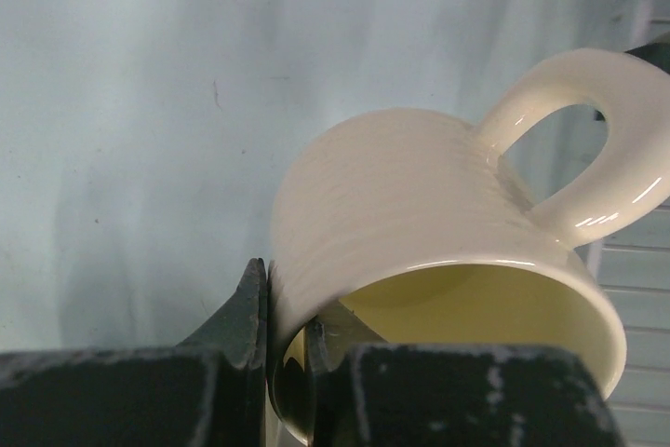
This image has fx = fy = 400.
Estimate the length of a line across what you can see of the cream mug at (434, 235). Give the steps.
Real size ~ 8.8 cm
Opposite edges: (273, 249), (636, 219)
Size in the image = sqrt((636 - 273)**2 + (249 - 219)**2) = 364 px
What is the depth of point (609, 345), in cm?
9.8
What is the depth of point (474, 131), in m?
0.120
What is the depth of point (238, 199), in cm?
27.2
